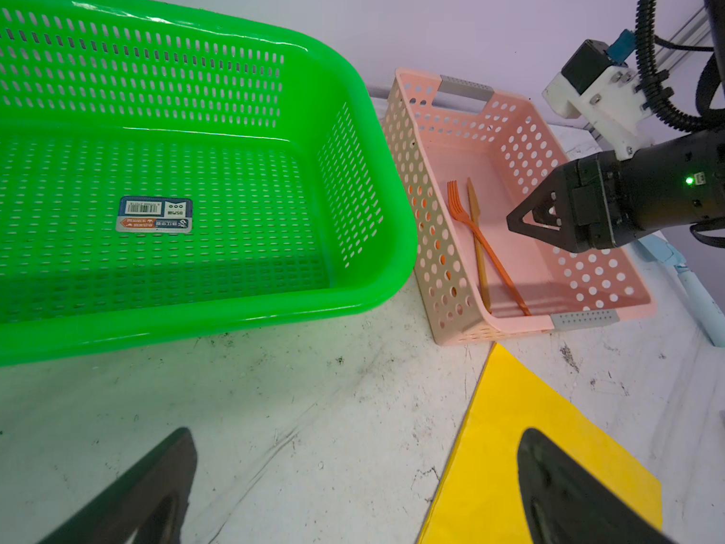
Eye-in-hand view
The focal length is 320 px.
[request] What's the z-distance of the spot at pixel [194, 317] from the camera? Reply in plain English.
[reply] The camera is separated from the spot at pixel [194, 317] by 16.1 cm.
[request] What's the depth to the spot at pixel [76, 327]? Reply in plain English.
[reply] The camera is separated from the spot at pixel [76, 327] by 14.3 cm.
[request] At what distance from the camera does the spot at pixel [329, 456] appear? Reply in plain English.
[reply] The scene depth at the spot at pixel [329, 456] is 23.7 cm.
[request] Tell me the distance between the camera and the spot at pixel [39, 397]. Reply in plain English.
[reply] Looking through the camera, the spot at pixel [39, 397] is about 20.1 cm away.
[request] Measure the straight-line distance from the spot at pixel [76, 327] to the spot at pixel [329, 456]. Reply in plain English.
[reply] The 3D distance between the spot at pixel [76, 327] and the spot at pixel [329, 456] comes to 17.4 cm.
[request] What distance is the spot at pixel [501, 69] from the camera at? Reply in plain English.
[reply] Along the camera's viewing axis, the spot at pixel [501, 69] is 51.4 cm out.
